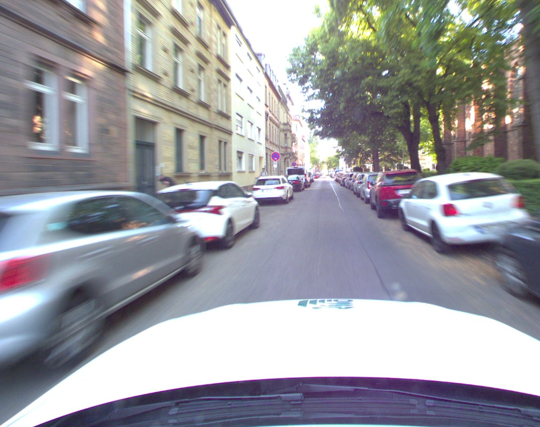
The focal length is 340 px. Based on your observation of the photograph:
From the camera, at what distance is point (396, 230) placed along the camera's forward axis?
8.70m

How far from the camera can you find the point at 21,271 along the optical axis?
9.49 ft

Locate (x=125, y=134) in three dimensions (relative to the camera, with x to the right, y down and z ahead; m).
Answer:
(-4.35, -2.46, 11.01)

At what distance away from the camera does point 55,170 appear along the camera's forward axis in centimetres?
848

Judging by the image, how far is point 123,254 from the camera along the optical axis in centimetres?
390

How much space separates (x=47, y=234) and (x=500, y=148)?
121 ft

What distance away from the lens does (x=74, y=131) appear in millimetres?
9803

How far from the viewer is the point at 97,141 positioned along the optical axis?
9803mm

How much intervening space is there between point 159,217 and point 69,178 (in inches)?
210

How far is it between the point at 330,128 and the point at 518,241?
81.6 ft

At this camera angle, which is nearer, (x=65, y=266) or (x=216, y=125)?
(x=65, y=266)

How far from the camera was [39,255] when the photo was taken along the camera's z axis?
301 cm

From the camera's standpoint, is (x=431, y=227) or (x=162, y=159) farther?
(x=162, y=159)

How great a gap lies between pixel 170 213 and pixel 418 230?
17.3ft

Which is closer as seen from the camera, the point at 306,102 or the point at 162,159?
the point at 162,159

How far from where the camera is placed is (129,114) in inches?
451

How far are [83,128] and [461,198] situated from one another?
940 cm

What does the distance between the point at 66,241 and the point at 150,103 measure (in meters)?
10.8

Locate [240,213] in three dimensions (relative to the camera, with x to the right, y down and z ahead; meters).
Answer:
(-0.65, -0.03, 8.43)

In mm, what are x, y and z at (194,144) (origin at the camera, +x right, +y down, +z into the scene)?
(-3578, -3363, 16914)

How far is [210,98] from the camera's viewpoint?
62.8ft

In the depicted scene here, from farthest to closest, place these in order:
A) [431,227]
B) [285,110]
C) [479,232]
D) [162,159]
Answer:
[285,110] → [162,159] → [431,227] → [479,232]

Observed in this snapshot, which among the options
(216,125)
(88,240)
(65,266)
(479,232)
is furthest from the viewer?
(216,125)
